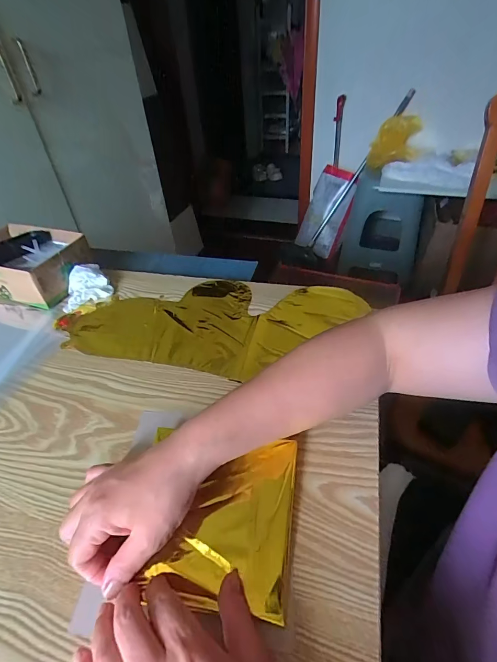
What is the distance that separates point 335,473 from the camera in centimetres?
32.9

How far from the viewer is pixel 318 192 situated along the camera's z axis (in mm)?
2220

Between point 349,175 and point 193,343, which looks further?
point 349,175

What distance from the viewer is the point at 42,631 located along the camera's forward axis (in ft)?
0.845

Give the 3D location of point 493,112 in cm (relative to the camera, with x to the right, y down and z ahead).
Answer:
(53.4, -47.6, 76.2)

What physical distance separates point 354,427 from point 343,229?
1.939m

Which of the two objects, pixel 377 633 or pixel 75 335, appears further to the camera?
pixel 75 335

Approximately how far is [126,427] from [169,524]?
6.08 inches

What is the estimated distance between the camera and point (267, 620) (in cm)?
24.9

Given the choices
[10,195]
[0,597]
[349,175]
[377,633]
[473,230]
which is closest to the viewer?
[377,633]

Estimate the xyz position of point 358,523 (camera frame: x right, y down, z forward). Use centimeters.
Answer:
(9.2, 16.2, 29.4)

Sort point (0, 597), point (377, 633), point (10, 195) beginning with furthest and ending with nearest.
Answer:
point (10, 195) → point (0, 597) → point (377, 633)

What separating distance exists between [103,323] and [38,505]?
0.260 metres

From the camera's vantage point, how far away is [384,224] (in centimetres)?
183.4

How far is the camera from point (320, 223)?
7.160ft

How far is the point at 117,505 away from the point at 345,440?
21.8 cm

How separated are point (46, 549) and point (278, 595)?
19.8cm

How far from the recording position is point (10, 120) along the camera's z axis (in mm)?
831

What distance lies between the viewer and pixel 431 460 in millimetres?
740

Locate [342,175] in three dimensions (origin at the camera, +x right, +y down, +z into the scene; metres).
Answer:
(0.596, -0.978, 2.204)

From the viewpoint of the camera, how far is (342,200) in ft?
6.868

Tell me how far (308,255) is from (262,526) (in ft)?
6.527

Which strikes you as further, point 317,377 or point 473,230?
point 473,230
